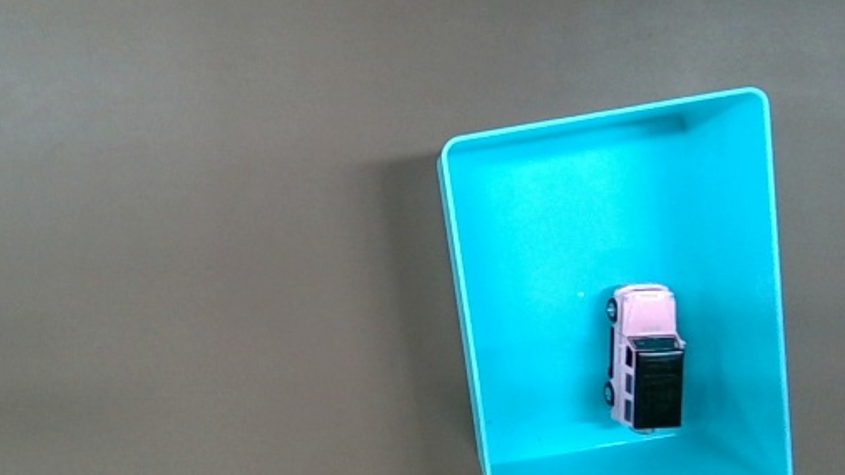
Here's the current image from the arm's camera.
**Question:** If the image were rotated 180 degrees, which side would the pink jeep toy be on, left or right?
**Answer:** Left

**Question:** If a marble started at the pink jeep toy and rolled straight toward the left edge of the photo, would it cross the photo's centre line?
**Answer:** Yes

